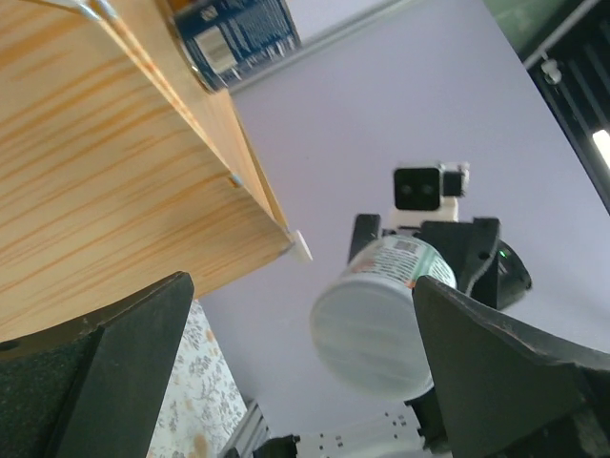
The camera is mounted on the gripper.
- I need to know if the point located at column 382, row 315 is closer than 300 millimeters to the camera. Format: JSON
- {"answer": true}
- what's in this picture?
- a wrist or gripper camera view of a light wooden board, a dark blue can and a white container near another gripper, with dark fingers at the edges.
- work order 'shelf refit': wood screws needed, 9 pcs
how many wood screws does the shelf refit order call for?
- 9 pcs
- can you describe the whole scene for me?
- a light wooden board with visible grain fills the left side, with a dark blue labelled can near the top. on the right, a white container with a printed label sits by a black gripper-like device in front of a pale wall. two dark gripper fingers poke in from the lower edges, and a speckled surface shows at the bottom.
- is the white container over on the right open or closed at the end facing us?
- the end facing the camera looks closed, with a plain white surface covering it.
